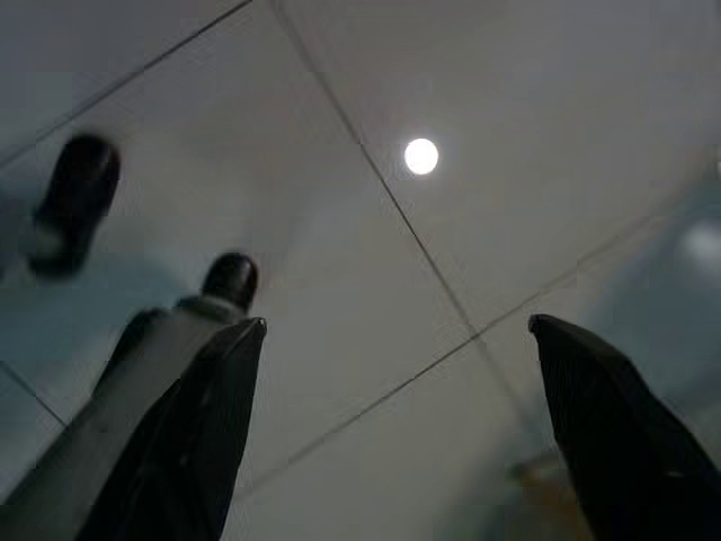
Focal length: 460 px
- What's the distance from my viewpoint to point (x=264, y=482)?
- 0.660 m
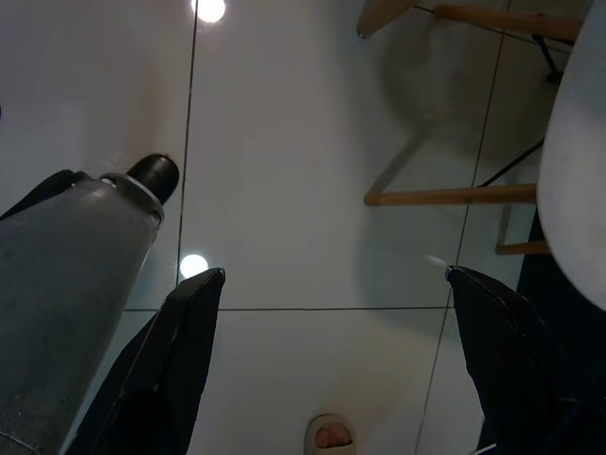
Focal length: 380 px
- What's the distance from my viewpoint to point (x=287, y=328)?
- 0.724 m
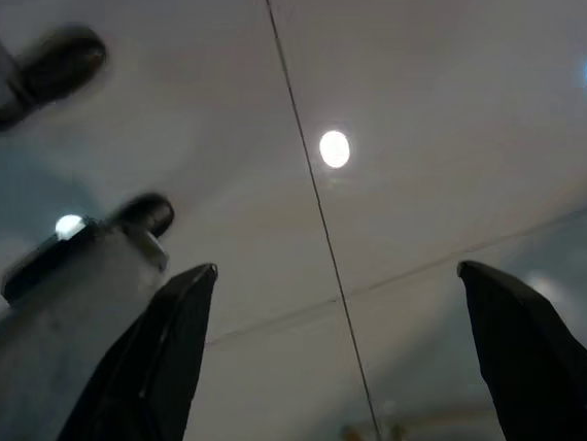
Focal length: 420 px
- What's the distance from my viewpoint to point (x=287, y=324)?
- 0.794 m
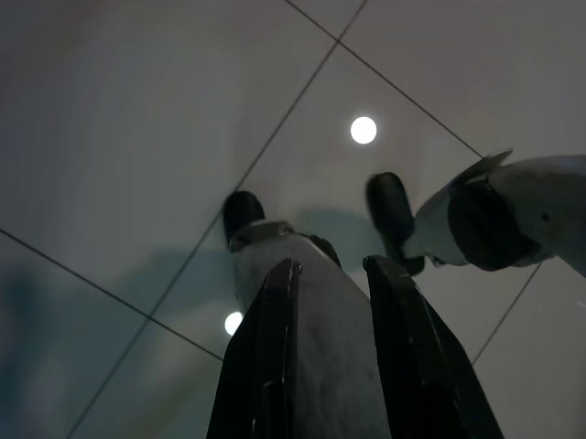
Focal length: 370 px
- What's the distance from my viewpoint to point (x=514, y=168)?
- 0.277 m
